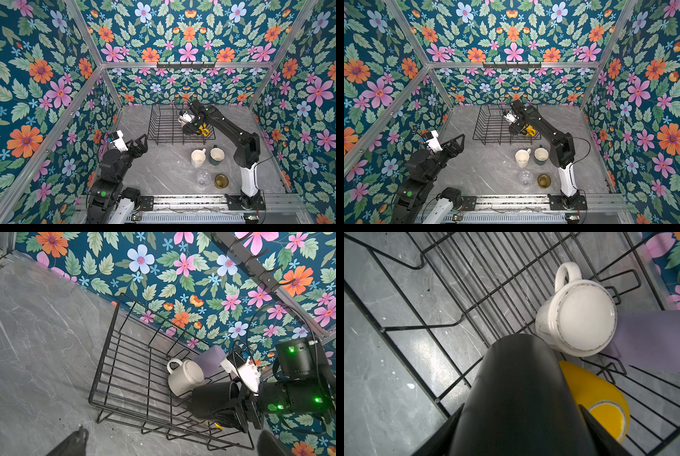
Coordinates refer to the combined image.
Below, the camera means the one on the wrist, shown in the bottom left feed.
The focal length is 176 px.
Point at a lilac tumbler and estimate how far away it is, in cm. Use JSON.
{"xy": [211, 359], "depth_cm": 58.7}
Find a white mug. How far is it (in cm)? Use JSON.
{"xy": [185, 377], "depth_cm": 49.6}
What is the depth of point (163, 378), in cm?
58.1
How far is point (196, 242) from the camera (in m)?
0.558
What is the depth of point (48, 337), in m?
0.426
